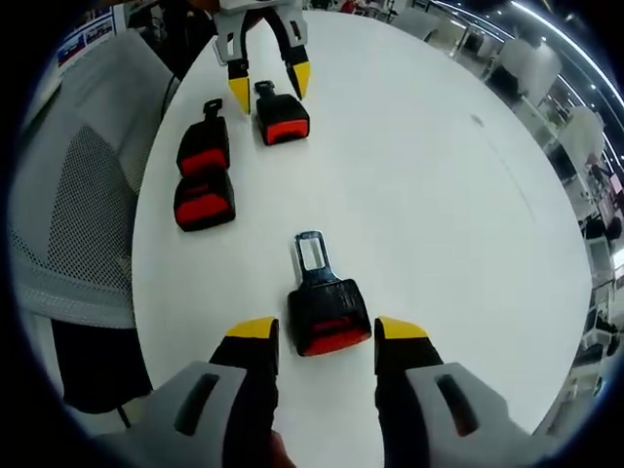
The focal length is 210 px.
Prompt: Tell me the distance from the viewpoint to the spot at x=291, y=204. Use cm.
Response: ~17.9 centimetres.

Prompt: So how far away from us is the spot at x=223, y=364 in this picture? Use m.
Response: ~0.063 metres.

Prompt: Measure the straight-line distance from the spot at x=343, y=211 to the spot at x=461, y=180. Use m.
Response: ~0.192 metres.

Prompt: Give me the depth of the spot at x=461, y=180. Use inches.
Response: ~9.1 inches.

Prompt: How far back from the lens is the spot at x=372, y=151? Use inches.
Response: ~8.7 inches.

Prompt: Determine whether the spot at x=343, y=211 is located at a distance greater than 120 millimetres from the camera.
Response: Yes.

